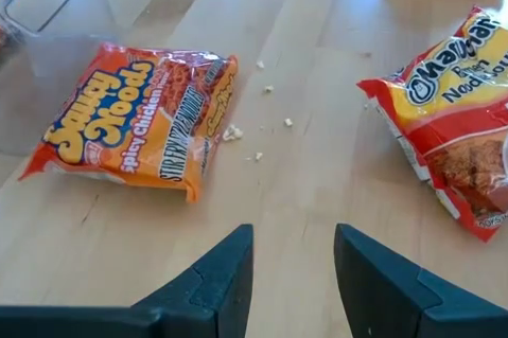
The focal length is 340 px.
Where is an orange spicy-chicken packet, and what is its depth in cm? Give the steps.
Position in the image: (134, 132)
Edges: (63, 108), (222, 130)
Apparent size = sqrt((222 - 63)**2 + (130 - 108)**2) = 161 px
Physical size ~ 10.3 cm
Depth = focal length * physical size / apparent size = 340 * 10.3 / 161 = 21.8 cm
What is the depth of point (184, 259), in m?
0.204
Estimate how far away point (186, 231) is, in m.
0.214
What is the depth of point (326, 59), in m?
0.294
